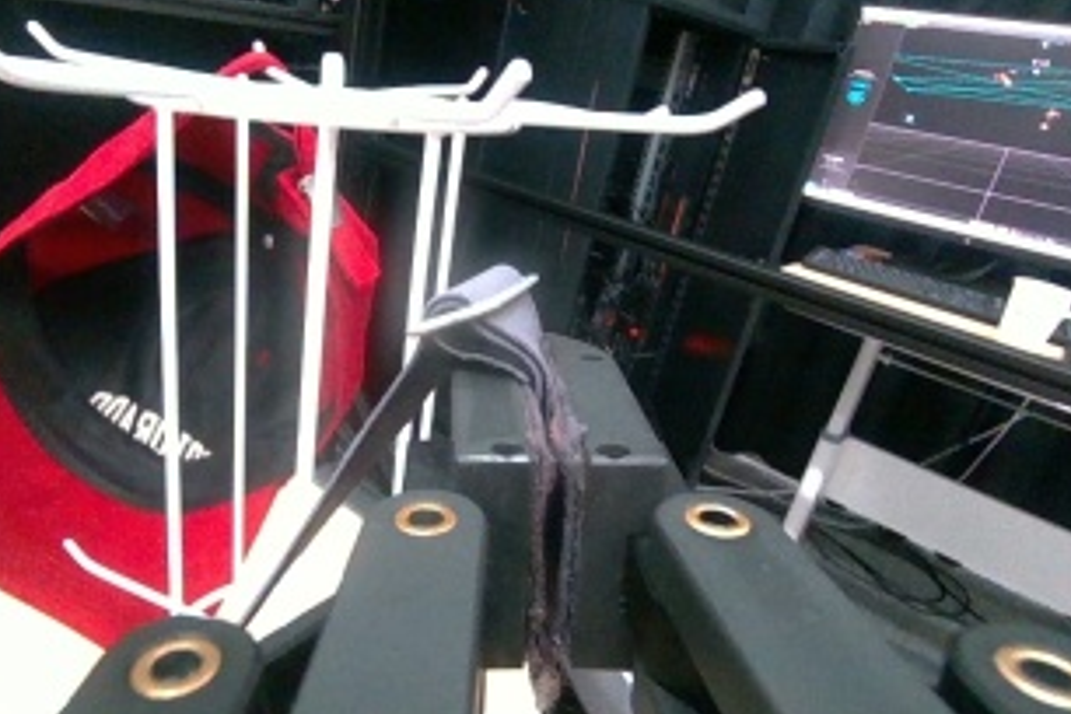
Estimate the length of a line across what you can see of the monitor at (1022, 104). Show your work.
Physical size: about 35.3 cm
Opposite edges: (997, 246), (1036, 25)
Size in pixels = sqrt((1036 - 997)^2 + (246 - 25)^2) = 224 px
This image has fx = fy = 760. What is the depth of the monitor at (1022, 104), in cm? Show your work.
Depth = focal length * physical size / size in pixels = 760 * 35.3 / 224 = 119.8 cm
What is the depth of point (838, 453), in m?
1.522
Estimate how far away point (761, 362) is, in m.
2.075
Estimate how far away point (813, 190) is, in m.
1.466
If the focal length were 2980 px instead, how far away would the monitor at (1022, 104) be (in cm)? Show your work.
Depth = focal length * physical size / size in pixels = 2980 * 35.3 / 224 = 469.6 cm
